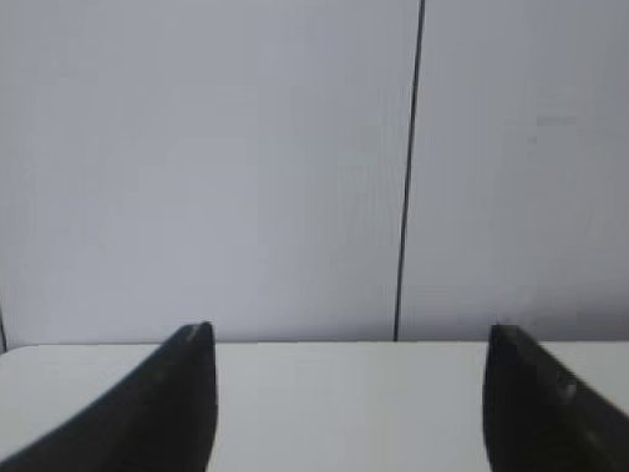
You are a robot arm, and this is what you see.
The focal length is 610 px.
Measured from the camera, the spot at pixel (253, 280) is 0.649 meters away.
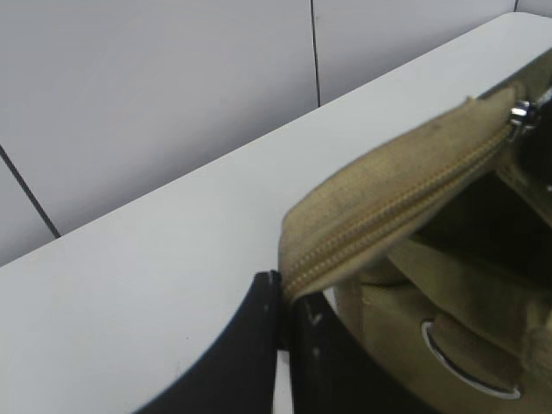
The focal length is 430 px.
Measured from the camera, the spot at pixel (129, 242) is 0.436 meters away.
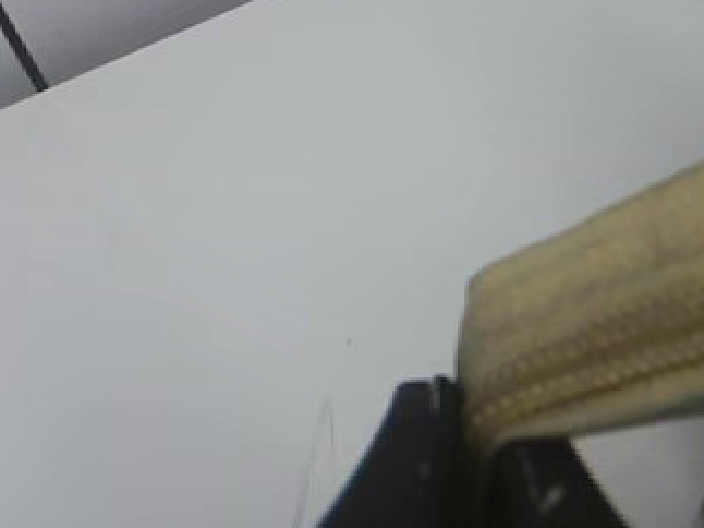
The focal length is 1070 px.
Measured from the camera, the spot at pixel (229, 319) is 0.385 meters away.
